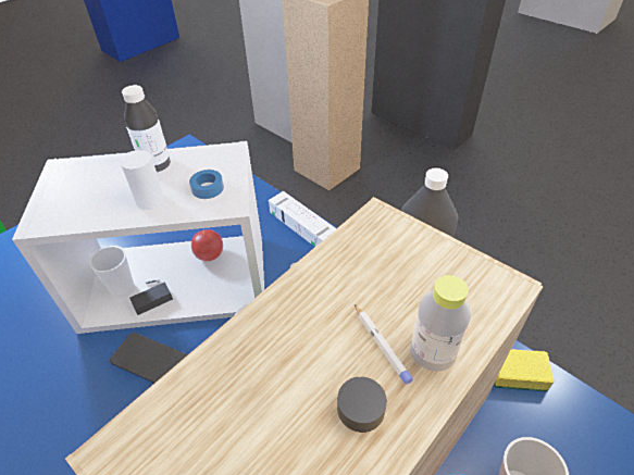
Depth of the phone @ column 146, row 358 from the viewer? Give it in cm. 85 centimetres.
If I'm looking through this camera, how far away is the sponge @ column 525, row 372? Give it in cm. 79 centimetres.
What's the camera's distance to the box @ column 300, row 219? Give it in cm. 105 centimetres.
